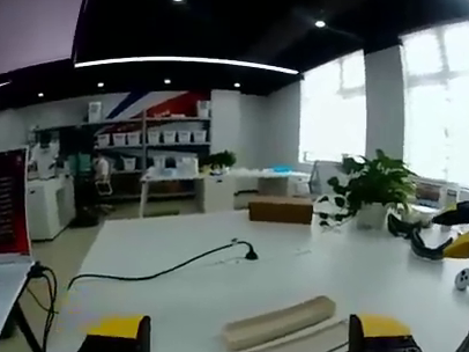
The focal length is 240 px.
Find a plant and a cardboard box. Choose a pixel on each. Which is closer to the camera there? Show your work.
Plant: at (380, 180), depth ≈ 101.4 cm
Cardboard box: at (265, 209), depth ≈ 115.4 cm
Depths: 101.4 < 115.4
Closer to the camera: plant
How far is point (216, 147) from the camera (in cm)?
591.3
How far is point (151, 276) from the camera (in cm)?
58.7
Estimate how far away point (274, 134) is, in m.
5.901
